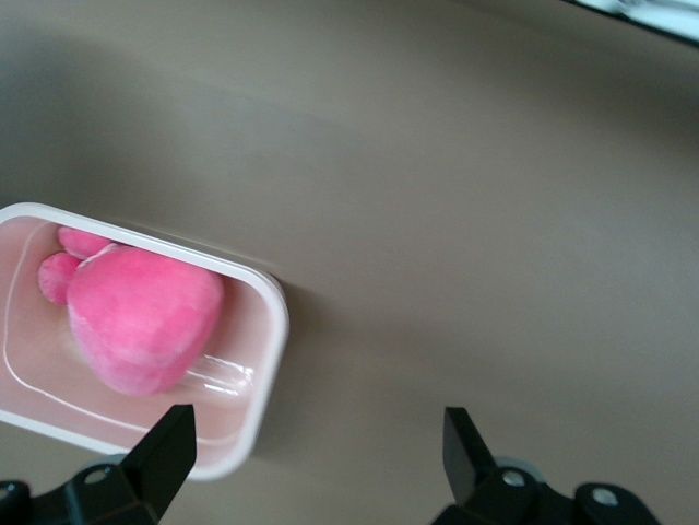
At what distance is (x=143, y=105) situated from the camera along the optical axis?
21.43 inches

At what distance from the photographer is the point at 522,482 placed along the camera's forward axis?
103 mm

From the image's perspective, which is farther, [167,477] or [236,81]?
[236,81]

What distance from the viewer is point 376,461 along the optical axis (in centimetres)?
58.4

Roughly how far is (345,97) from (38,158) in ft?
1.34

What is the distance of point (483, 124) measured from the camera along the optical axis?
539mm

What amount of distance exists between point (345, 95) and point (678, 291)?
50.7 centimetres

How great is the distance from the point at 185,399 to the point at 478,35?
59.8cm

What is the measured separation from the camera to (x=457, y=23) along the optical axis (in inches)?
20.73

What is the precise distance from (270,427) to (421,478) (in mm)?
221

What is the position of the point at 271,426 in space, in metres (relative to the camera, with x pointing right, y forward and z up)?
(-0.112, 0.582, -0.223)

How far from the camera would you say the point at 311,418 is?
0.58 meters

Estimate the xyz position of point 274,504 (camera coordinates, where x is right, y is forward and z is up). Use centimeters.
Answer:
(-11.0, 59.3, -34.0)

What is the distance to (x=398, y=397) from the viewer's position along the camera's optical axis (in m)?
0.57

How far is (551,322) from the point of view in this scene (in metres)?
0.56

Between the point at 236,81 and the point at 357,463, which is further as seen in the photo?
the point at 357,463

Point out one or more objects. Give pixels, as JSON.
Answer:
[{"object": "box", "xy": [262, 329]}, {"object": "toy", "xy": [143, 318]}]
